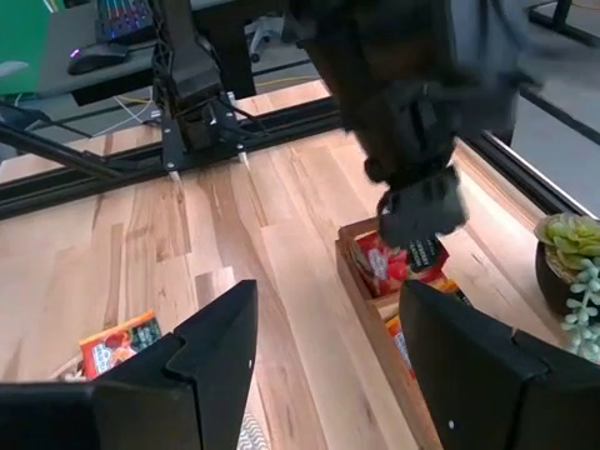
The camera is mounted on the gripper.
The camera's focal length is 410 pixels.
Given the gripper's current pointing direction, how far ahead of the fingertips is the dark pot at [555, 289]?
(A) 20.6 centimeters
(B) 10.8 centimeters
(A) 20.6 centimeters
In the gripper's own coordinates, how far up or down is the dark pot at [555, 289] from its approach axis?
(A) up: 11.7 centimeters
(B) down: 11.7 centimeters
(B) down: 11.7 centimeters
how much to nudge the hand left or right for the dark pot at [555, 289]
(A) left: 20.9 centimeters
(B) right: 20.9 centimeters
(B) right: 20.9 centimeters
